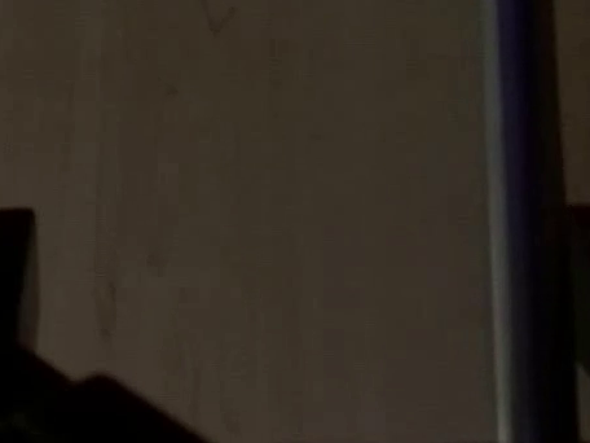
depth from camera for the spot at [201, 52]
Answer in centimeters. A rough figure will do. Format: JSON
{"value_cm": 26}
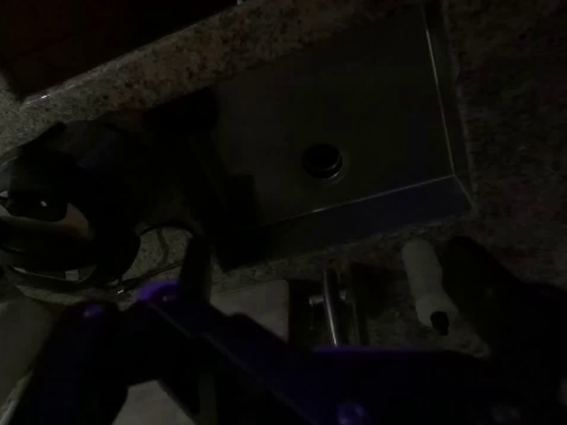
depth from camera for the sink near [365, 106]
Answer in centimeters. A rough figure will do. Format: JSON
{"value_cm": 91}
